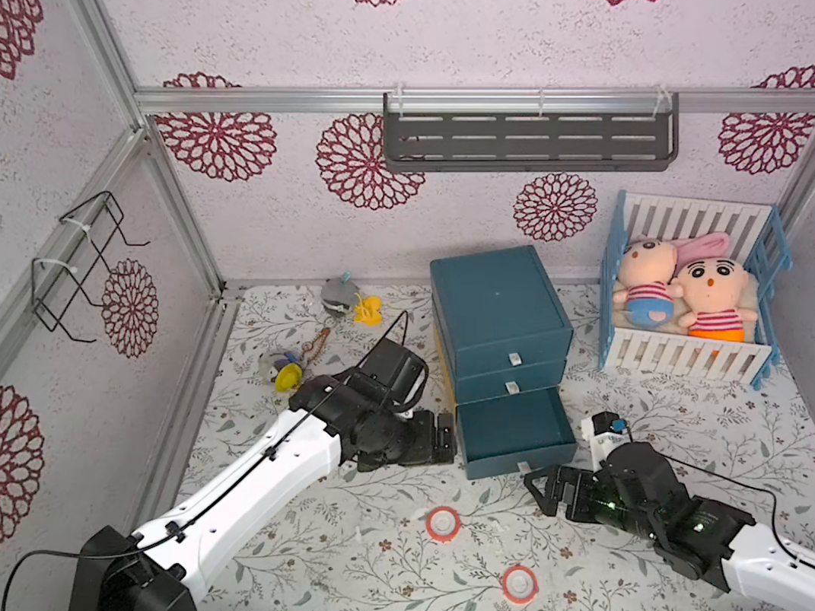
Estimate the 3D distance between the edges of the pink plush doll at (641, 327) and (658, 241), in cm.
16.6
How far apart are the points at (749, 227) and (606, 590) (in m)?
0.74
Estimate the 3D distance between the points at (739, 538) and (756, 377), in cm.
55.9
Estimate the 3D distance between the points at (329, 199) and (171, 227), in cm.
31.8
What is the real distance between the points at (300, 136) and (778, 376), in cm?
100.4
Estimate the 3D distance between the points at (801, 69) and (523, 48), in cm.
46.8
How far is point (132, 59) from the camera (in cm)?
91.2
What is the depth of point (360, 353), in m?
1.12
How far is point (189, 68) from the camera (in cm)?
92.5
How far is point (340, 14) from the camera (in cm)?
86.3
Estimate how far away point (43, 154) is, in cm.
76.3
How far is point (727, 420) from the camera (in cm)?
102.1
